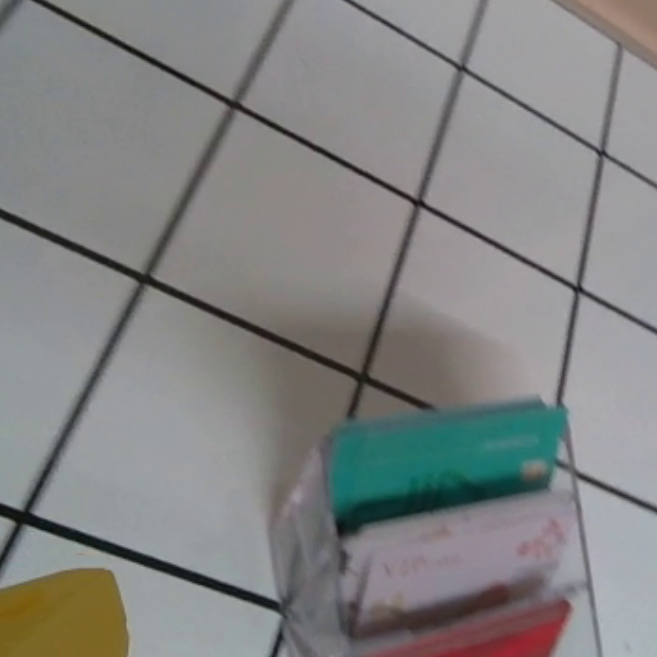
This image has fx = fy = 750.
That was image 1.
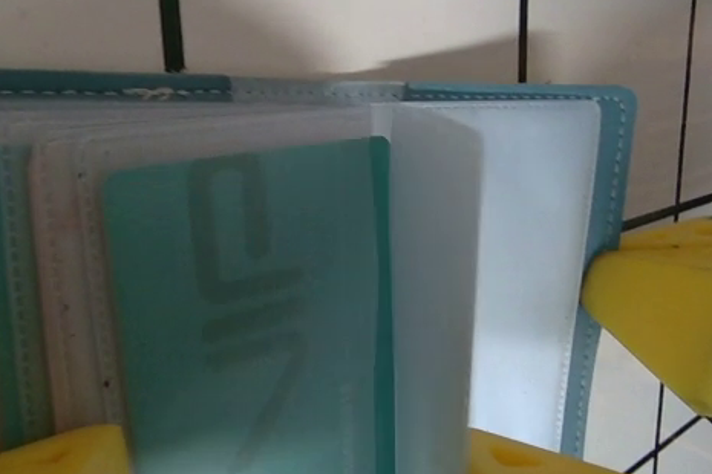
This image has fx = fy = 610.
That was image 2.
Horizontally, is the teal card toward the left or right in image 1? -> right
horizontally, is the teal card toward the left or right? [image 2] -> left
